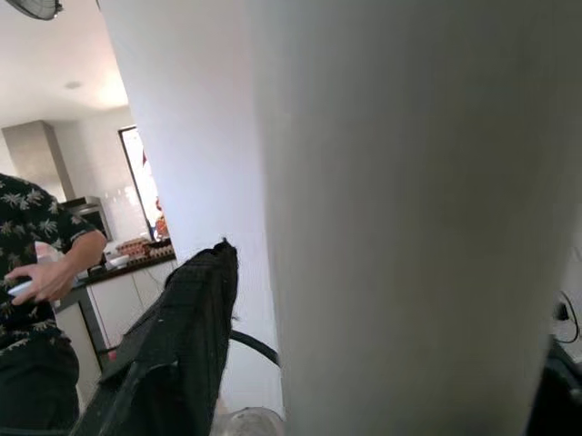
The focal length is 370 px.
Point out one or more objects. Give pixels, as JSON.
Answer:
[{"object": "person", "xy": [37, 245]}]

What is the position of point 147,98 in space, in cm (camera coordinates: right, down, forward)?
(-34.3, -27.7, 87.5)

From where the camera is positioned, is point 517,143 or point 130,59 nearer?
point 517,143

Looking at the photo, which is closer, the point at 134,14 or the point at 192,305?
the point at 192,305

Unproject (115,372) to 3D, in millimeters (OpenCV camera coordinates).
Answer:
(-30, 27, 63)

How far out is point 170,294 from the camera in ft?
0.245

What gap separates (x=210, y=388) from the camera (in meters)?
0.075

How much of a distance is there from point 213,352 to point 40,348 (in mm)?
1136

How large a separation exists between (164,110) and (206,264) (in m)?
0.866

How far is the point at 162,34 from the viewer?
0.825 meters

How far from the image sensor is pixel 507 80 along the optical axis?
38 millimetres

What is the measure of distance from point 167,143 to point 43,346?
2.090 ft

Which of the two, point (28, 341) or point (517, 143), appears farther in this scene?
point (28, 341)

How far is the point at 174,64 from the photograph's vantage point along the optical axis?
2.721 feet

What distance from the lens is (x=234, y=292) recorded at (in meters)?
0.098

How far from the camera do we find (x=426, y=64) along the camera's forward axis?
1.53 inches

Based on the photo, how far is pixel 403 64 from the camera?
3.9cm

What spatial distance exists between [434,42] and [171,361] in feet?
0.197
